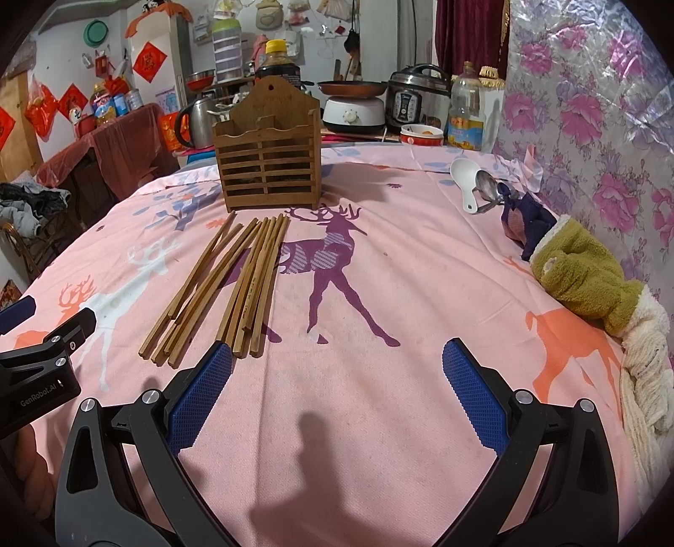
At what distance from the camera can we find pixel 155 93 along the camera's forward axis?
5.001 ft

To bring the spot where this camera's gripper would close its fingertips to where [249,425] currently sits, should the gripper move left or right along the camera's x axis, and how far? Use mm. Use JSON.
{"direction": "left", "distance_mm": 54}

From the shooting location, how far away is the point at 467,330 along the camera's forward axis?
0.177 m

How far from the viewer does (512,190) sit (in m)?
0.394

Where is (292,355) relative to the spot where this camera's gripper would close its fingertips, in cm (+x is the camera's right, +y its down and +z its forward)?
(-3.2, 2.3, 4.2)

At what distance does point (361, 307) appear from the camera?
0.203 m

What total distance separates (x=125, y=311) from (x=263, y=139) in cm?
26.6

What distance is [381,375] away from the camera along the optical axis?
0.155 metres

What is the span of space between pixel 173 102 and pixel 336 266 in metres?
2.519

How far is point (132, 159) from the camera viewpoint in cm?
129.0

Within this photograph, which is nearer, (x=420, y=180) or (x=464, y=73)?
(x=420, y=180)

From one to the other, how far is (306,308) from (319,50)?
2.469 meters

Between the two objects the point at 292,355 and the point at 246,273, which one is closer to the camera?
the point at 292,355

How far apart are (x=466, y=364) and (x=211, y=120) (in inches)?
44.67

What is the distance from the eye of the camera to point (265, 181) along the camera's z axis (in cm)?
33.8

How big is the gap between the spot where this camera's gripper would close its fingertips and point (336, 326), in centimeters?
6.1

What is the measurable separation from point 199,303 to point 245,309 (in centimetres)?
5.0

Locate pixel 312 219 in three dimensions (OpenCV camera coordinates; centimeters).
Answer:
(-3.2, -6.3, 32.7)

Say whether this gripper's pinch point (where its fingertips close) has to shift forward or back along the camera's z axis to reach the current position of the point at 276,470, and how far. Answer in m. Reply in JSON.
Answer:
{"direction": "back", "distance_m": 0.022}

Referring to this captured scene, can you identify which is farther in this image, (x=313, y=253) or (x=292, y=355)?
(x=313, y=253)

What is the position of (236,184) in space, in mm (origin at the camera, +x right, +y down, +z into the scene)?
(-147, -122, 343)

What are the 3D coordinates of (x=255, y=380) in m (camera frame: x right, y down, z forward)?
(-0.054, 0.074, 0.154)

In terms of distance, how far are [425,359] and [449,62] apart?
3.636 feet

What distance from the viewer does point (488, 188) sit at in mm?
383

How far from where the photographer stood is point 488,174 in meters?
0.389

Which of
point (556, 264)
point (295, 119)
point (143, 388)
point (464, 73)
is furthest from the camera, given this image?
point (464, 73)

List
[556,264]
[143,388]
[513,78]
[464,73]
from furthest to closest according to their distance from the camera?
[464,73] → [513,78] → [556,264] → [143,388]
